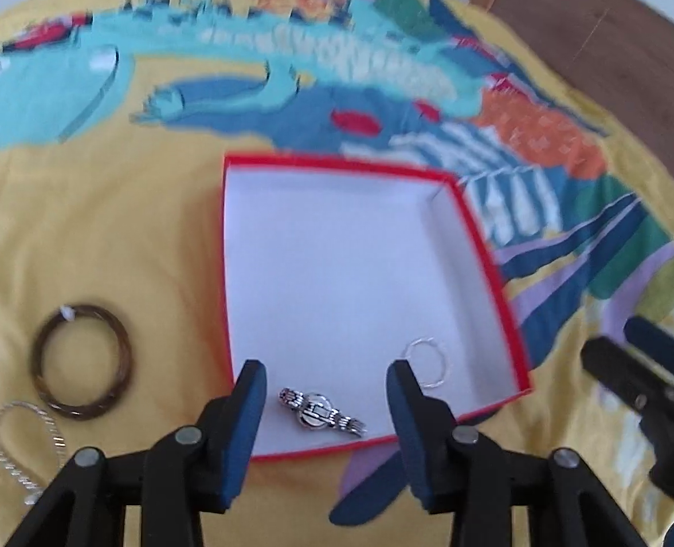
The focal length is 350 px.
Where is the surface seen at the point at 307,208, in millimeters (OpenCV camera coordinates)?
(-24, -52, 280)

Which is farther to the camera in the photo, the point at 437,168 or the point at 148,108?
the point at 437,168

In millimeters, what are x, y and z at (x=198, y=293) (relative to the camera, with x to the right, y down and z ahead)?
(-91, 13, 218)

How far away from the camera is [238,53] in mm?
410

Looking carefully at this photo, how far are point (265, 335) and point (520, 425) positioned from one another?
0.211 metres

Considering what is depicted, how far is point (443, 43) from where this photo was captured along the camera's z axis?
63.7cm

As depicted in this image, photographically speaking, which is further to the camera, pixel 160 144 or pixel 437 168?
pixel 437 168

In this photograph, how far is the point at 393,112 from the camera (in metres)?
0.421

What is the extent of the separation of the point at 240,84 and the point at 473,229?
0.307m

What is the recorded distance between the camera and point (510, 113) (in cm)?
51.1

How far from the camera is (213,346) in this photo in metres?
0.205

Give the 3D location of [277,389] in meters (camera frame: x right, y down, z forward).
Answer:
(-0.036, 0.070, 0.203)

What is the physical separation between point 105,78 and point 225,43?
7.59 inches

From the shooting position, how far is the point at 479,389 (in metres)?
0.246

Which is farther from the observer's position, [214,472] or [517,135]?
[517,135]

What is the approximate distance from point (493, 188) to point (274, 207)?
27.9cm

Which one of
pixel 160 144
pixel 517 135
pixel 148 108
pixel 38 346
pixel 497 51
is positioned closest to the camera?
pixel 38 346

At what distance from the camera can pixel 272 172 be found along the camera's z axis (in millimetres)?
261

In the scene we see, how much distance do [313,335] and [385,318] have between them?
5.8 centimetres

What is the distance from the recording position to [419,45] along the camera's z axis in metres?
0.650

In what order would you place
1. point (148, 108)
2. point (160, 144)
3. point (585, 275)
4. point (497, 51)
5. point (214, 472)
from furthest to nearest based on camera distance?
point (497, 51)
point (585, 275)
point (148, 108)
point (160, 144)
point (214, 472)

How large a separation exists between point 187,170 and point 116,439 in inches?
8.43

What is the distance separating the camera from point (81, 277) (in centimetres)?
19.5
